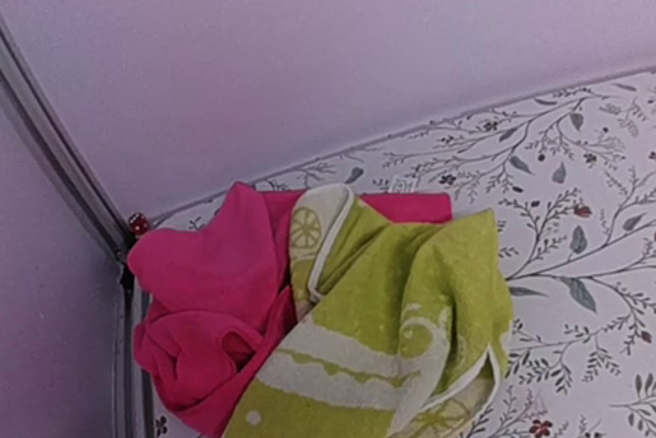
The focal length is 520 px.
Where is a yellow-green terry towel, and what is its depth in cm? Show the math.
Position in the image: (393, 358)
Edges: (284, 341), (481, 405)
Apparent size = sqrt((481 - 284)^2 + (405 - 341)^2) = 207 px
Real size: about 13.7 cm
Distance from the camera = focal length * real size / apparent size = 520 * 13.7 / 207 = 34.4 cm
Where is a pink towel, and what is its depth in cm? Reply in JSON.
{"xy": [221, 312], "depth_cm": 34.7}
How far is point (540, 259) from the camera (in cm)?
40.2
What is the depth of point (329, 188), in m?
0.43
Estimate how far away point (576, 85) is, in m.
0.55
